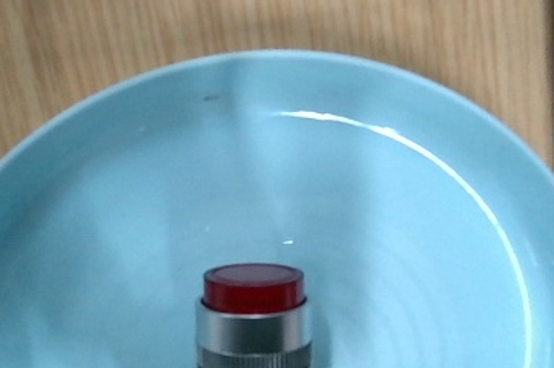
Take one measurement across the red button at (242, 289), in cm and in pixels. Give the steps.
True size ≈ 2.2 cm
Endpoints: (204, 289), (303, 289)
Size in the image = 303 − 204 = 99 px
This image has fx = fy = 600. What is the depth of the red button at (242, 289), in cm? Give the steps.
Depth = focal length × true size / size in the image = 600 × 2.2 / 99 = 13.3 cm
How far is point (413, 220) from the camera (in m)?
0.163
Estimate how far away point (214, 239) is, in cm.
15.9
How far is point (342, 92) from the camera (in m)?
0.145
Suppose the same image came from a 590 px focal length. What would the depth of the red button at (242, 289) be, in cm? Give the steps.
Depth = focal length × true size / size in the image = 590 × 2.2 / 99 = 13.1 cm
